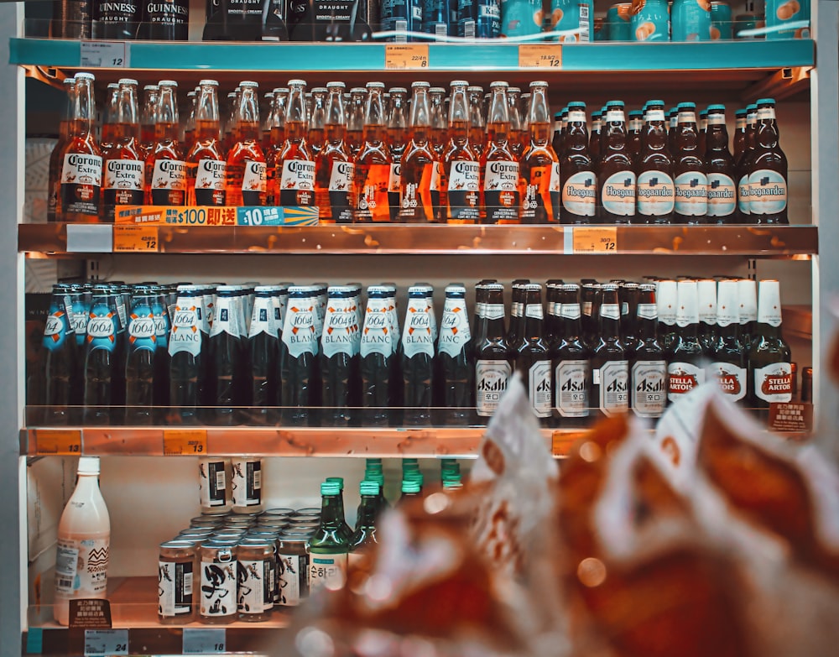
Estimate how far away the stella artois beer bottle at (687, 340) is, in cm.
186.0
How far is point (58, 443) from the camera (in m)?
1.793
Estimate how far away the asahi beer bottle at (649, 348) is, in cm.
185.4
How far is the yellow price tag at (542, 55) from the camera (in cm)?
176.0
